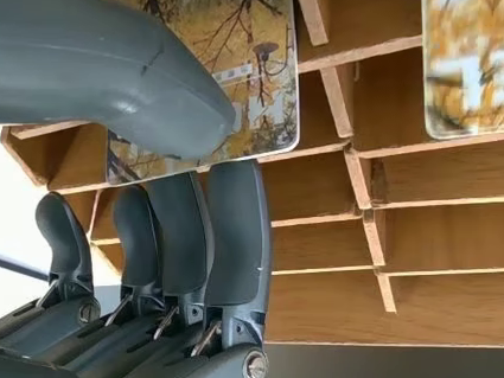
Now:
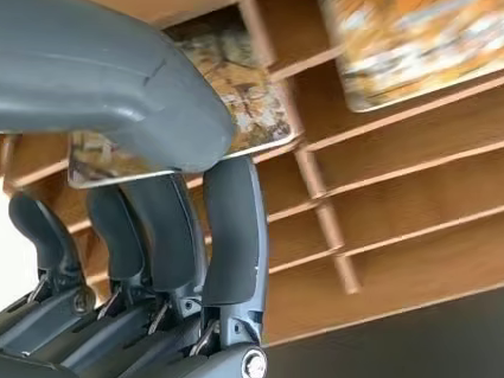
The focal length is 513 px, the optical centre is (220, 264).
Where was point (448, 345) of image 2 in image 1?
out of view
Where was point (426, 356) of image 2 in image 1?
out of view
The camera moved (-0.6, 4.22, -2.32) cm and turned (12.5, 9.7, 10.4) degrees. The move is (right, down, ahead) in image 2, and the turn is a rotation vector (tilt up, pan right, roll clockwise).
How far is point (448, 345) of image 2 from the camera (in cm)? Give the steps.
Match in image 1: out of view, so can't triangulate
Estimated depth ≈ 26.3 cm
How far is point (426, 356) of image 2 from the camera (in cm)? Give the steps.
Match in image 1: out of view, so can't triangulate
Estimated depth ≈ 26.4 cm
